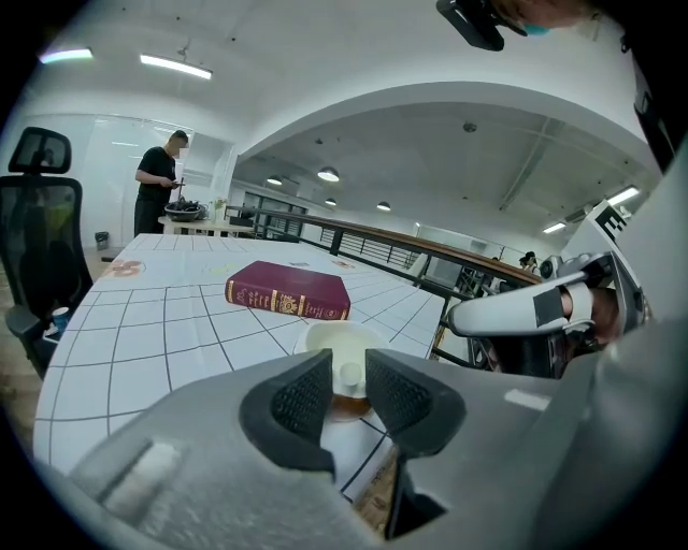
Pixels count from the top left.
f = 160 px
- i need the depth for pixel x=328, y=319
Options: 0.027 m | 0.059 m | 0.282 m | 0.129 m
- 0.282 m
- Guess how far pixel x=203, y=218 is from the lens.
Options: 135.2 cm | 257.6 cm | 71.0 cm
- 135.2 cm
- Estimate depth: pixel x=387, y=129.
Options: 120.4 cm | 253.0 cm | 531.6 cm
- 253.0 cm
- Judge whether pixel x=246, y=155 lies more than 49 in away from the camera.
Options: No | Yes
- Yes
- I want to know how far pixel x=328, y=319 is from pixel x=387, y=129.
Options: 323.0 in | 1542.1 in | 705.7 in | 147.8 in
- 147.8 in
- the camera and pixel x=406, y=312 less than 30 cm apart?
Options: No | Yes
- No
